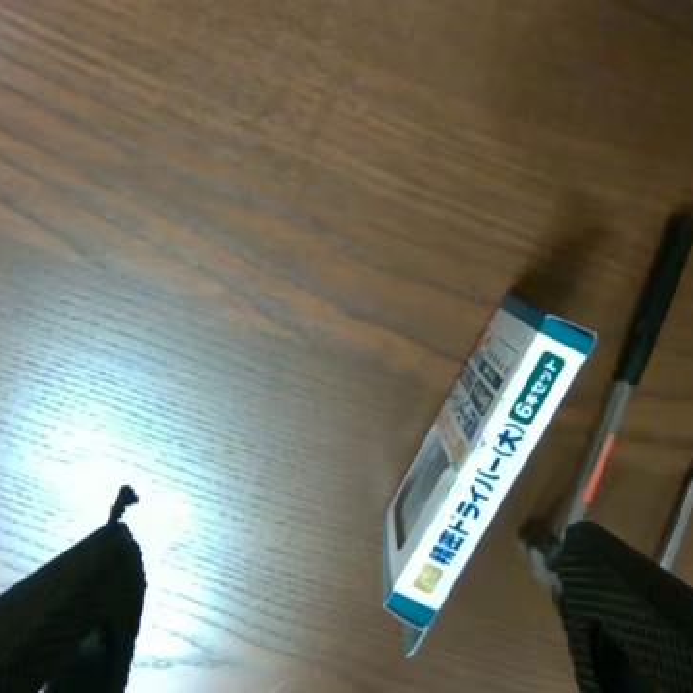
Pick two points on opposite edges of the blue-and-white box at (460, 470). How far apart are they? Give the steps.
Actual span ≈ 12.9 cm
Edges: (385, 601), (552, 315)
Span in the image = √((552 − 385)² + (601 − 315)²) = 331 px
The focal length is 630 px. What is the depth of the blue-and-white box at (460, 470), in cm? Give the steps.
Distance from the camera = focal length × actual span / span in the image = 630 × 12.9 / 331 = 24.6 cm
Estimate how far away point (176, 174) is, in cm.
28.1
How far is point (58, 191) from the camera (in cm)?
28.1
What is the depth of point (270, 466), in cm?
31.4
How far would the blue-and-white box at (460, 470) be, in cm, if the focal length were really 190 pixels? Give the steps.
Distance from the camera = focal length × actual span / span in the image = 190 × 12.9 / 331 = 7.4 cm
